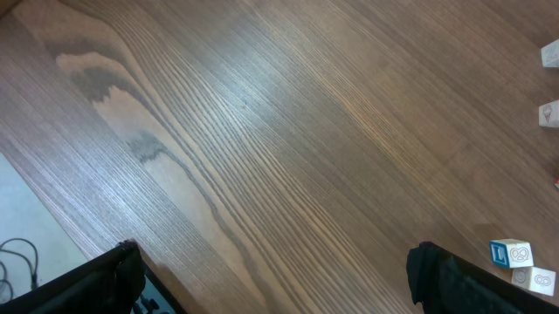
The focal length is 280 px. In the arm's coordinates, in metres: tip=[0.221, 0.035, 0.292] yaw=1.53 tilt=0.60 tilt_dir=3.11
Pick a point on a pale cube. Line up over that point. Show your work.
Pale cube: pixel (511, 251)
Where the gripper would land: (280, 212)
Offset right in the image ≈ 0.296 m
Offset up in the image ≈ -0.045 m
Image right, in the arm's axes = (cos(yaw), sin(yaw)) = (cos(1.53), sin(1.53)) = (0.041, 0.999)
Image up, in the arm's axes = (-sin(yaw), cos(yaw)) = (-0.999, 0.041)
Move = offset right × image right + offset up × image up = 0.296 × (0.041, 0.999) + (-0.045) × (-0.999, 0.041) = (0.057, 0.294) m
Target = tip + move = (0.221, 0.035) + (0.057, 0.294) = (0.278, 0.329) m
Length of the move = √(0.057² + 0.294²) = 0.299 m
Lined up to begin with (within 0.02 m)? 0.299 ≥ 0.02, so no
